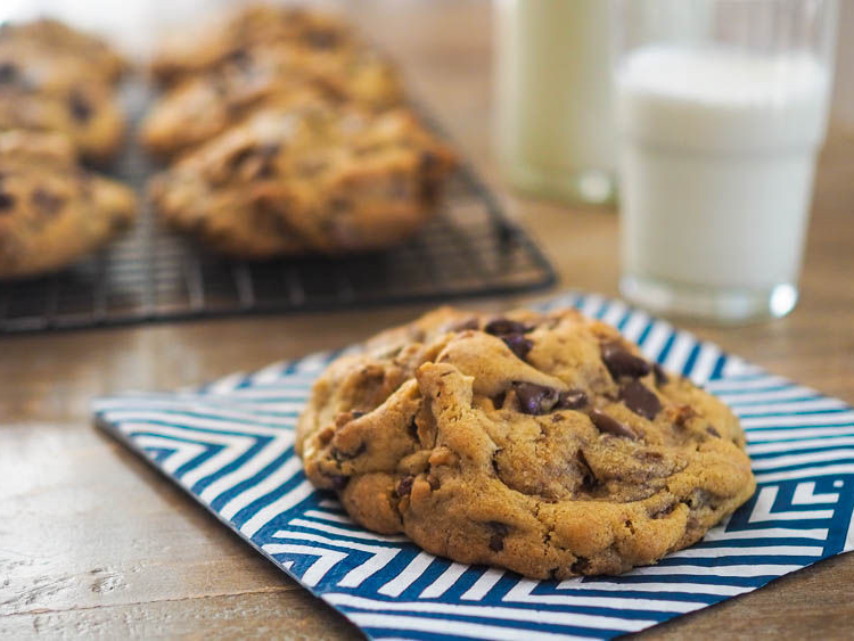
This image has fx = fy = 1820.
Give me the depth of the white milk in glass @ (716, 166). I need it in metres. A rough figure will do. 0.66 metres
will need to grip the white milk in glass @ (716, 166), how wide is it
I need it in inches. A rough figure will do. 3 inches
